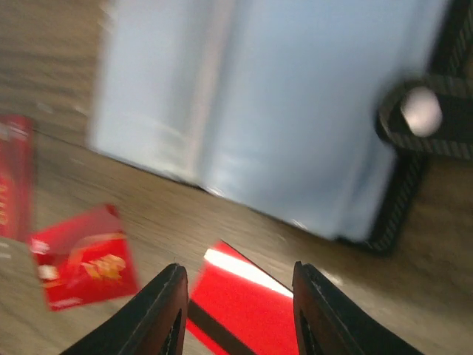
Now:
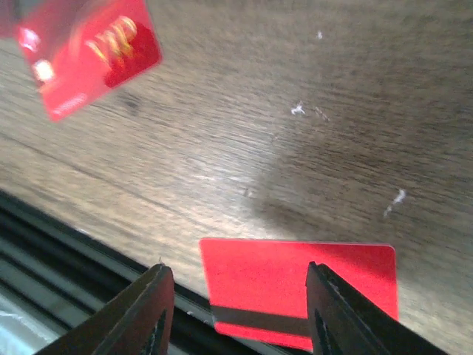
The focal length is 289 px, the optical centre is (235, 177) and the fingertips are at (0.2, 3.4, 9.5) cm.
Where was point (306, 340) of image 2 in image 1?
out of view
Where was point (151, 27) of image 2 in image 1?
[130, 267]
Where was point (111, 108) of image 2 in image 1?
[100, 313]
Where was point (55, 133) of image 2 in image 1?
[52, 320]
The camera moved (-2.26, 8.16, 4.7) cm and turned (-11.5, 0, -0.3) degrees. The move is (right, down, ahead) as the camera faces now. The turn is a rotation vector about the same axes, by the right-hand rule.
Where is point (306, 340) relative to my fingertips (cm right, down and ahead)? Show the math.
Match in image 1: out of view, so can't triangulate
Depth by eye: about 13.2 cm
Right of the camera = (x - centre x) * depth / focal length = (306 - 235) * 13.2 / 289 = 3.2 cm
Down from the camera = (y - centre y) * depth / focal length = (340 - 177) * 13.2 / 289 = 7.4 cm
From the fingertips = (right, down, depth) - fingertips = (3.2, 7.4, 13.2) - (0.2, 3.4, 9.5) = (3.0, 4.0, 3.7) cm
Would the fingertips close on that exact spot? no
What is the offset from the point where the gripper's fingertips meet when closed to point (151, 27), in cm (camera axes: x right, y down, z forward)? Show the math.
Match in image 1: (130, 267)
Lens distortion: small
Without the rotation = (130, 267) rotated by (11.5, 0, 0.3) degrees = (134, 206)
Parallax in y = 206 - 27 = 179 px
Pixels from centre = 206 - 177 = 29 px
Depth = (focal length * move down - pixels from centre * move ahead) / parallax = (289 * 8.16 - 29 * 4.7) / 179 = (2358.24 - 136.3) / 179 = 2221.94 / 179 = 12.4 cm
Right of the camera = (x - centre x) * depth / focal length = (151 - 235) * 12.4 / 289 = -3.6 cm
Down from the camera = (y - centre y) * depth / focal length = (27 - 177) * 12.4 / 289 = -6.4 cm
From the fingertips = (right, down, depth) - fingertips = (-3.6, -6.4, 12.4) - (0.2, 3.4, 9.5) = (-3.8, -9.8, 2.9) cm
Would the fingertips close on that exact spot? no
